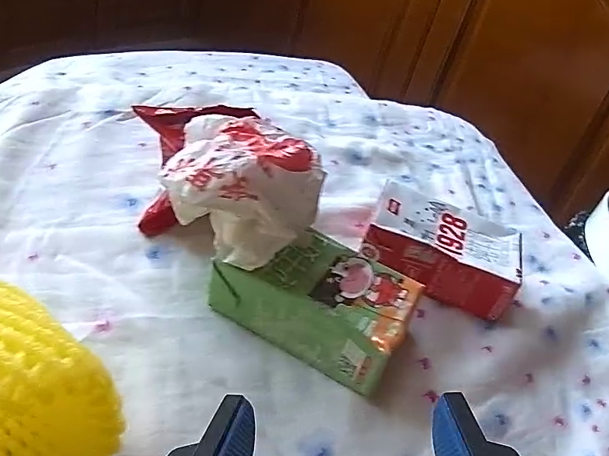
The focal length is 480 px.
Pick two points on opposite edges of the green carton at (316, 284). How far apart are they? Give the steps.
True size ~ 5.4 cm
Edges: (280, 350), (340, 244)
Size in pixels = sqrt((340 - 280)**2 + (350 - 244)**2) = 122 px
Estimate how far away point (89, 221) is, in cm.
22.6
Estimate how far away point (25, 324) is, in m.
0.121
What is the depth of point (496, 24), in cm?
68.5
